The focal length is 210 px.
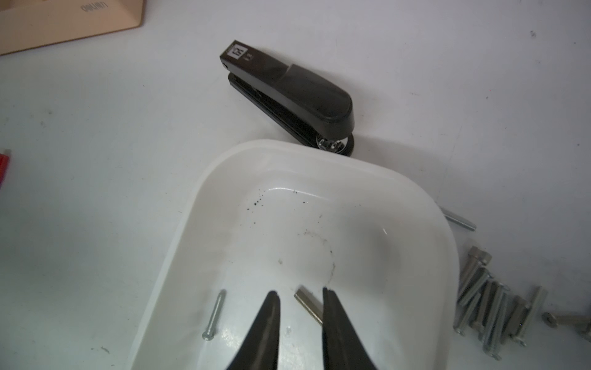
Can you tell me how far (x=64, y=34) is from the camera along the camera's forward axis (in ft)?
0.889

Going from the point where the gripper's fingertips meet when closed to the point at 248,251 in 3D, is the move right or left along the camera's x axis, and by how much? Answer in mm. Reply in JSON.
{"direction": "left", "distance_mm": 42}

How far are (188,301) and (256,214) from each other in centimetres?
8.0

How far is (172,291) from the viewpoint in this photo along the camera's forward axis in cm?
13.9

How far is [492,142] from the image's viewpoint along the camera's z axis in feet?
0.598

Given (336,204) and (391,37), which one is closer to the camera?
(336,204)

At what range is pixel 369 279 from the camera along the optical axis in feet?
0.553

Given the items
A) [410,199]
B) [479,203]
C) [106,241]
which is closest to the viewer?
[410,199]

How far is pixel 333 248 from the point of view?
177 mm

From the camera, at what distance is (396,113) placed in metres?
0.199

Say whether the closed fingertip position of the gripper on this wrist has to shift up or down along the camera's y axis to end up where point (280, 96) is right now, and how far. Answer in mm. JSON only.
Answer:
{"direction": "up", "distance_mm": 116}

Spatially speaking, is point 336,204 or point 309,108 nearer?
point 309,108

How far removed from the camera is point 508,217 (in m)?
0.168

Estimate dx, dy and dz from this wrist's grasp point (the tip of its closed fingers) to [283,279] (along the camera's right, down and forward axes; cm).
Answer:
(-1.0, 2.5, 8.1)

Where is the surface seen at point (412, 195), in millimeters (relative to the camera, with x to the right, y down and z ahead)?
(68, 6, 120)

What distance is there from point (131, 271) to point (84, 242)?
0.065 metres

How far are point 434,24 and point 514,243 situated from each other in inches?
8.22

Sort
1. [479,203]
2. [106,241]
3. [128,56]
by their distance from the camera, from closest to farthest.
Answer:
[479,203] → [106,241] → [128,56]

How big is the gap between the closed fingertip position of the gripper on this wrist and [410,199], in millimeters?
84

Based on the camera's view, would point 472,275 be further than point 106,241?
No

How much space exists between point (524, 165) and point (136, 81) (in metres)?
0.408

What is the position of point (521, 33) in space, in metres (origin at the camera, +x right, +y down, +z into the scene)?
(0.222, -0.138, 0.203)

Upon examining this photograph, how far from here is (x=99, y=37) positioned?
27.8cm

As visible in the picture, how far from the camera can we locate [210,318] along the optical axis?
0.174 m

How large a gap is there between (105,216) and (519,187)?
38.9cm

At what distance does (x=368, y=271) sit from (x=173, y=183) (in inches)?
7.97

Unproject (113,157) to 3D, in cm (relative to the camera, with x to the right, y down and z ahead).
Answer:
(-20.4, -2.8, 23.2)
